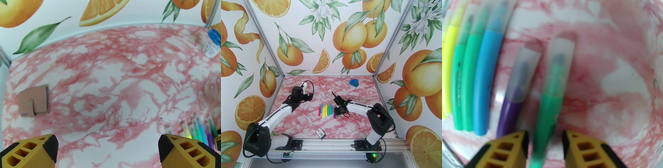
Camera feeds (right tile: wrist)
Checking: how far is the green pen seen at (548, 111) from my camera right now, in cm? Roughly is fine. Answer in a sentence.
The depth of the green pen seen at (548, 111) is 8 centimeters.

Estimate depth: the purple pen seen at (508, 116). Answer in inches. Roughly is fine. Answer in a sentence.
The estimated depth of the purple pen seen at (508, 116) from the camera is 3 inches.

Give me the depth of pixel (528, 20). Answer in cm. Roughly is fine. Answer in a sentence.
The distance from the camera to pixel (528, 20) is 7 centimeters.

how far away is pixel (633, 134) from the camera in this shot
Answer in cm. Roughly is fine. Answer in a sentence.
The z-distance from the camera to pixel (633, 134) is 9 centimeters.

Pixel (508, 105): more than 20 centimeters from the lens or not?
No.

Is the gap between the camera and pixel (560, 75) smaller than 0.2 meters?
Yes.

